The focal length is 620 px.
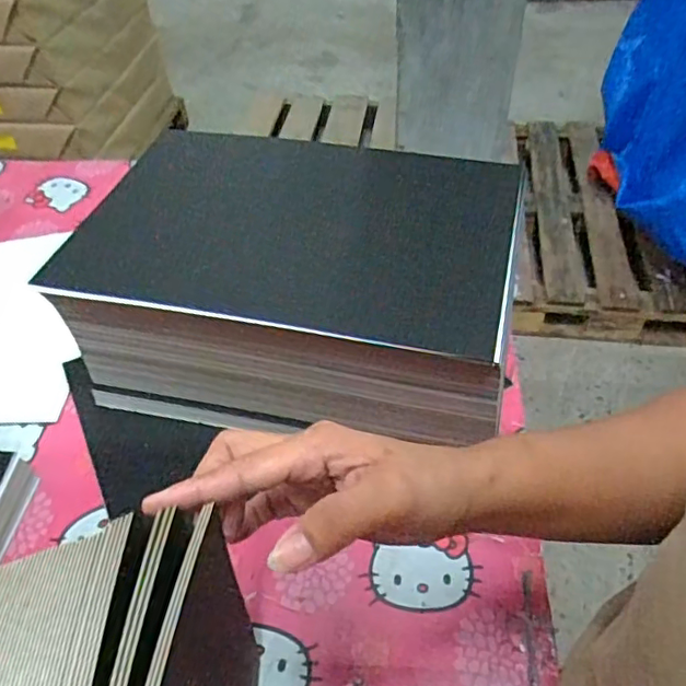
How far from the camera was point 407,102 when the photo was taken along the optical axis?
60.86 inches

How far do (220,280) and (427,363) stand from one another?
0.29 meters

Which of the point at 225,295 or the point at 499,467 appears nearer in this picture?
the point at 499,467

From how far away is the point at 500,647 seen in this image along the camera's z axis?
17.54 inches

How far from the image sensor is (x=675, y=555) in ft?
0.80

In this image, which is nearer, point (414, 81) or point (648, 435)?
point (648, 435)

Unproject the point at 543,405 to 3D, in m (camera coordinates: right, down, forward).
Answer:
(0.512, 0.159, 1.575)

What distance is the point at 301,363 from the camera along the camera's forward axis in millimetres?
504

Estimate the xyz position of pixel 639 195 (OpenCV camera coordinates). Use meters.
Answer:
(0.861, -0.429, 1.797)

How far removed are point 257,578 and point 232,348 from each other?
184 mm

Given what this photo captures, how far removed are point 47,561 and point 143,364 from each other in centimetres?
33.7

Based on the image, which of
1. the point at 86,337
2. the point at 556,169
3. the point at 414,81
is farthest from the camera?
the point at 556,169

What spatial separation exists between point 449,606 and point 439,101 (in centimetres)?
133.1

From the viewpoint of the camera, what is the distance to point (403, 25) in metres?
1.40

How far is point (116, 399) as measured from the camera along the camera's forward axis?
59.3cm

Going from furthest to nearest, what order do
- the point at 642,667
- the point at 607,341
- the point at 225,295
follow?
the point at 607,341 → the point at 225,295 → the point at 642,667

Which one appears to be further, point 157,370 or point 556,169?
point 556,169

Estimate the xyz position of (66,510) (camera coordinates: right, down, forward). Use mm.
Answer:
(-239, 144, 531)

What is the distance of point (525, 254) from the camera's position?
1.78 meters

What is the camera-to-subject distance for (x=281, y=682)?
0.44 metres

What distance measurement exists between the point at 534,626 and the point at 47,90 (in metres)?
1.97

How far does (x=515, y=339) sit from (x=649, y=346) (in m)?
0.36

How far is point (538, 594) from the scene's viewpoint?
1.521 feet
